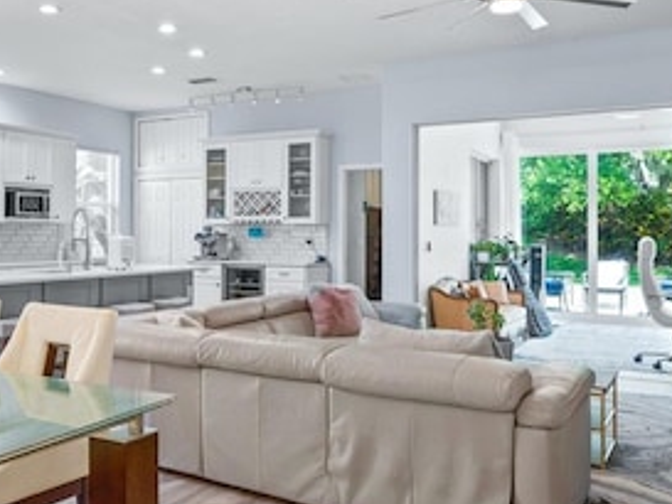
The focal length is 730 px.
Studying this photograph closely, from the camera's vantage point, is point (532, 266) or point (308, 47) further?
point (532, 266)

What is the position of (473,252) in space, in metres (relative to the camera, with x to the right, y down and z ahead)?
(1.70, -0.02, 9.64)

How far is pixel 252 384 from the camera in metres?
3.34

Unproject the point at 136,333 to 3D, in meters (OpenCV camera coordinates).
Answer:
(-1.05, 0.42, 3.72)

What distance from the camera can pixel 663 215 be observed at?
10722mm

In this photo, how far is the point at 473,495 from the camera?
2869 millimetres

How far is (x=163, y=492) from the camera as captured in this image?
11.3 feet

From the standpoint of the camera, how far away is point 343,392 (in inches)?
122

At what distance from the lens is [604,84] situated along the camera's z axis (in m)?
6.45

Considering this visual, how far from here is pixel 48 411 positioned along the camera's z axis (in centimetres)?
197

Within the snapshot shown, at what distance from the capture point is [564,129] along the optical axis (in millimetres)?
10770

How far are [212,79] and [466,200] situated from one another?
3.73 metres

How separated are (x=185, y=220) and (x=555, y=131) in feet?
18.0

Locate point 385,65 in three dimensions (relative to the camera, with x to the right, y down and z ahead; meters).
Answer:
(0.45, -1.85, 7.20)

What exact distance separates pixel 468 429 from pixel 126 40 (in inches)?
180

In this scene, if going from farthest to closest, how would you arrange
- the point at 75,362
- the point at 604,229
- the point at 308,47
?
the point at 604,229
the point at 308,47
the point at 75,362

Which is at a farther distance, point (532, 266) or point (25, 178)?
point (532, 266)

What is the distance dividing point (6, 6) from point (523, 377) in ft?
14.2

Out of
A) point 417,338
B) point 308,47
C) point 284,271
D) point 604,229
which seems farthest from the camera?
point 604,229

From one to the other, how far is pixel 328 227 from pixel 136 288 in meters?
2.64

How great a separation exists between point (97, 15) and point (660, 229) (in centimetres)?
837

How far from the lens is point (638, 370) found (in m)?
6.85

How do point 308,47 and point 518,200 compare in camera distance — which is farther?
point 518,200
